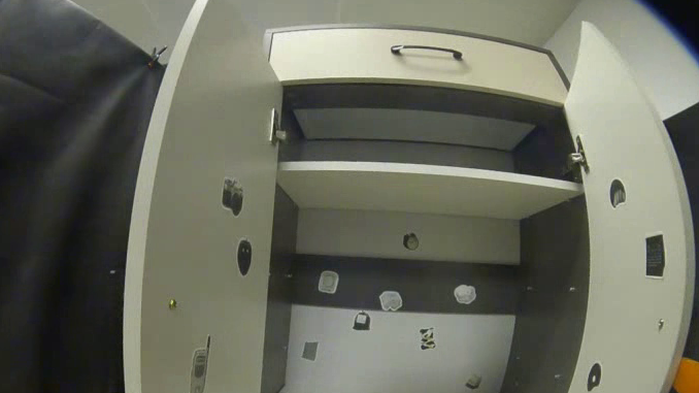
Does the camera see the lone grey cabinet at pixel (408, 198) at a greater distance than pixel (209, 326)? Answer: Yes.
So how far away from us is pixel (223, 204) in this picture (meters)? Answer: 0.271 meters.
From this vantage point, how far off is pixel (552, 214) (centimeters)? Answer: 51.6 centimeters.
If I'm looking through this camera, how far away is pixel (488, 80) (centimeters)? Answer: 47.5 centimeters.
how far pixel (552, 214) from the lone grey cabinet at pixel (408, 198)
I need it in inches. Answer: 10.7 inches.
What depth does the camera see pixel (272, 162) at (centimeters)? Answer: 42.6 centimeters.
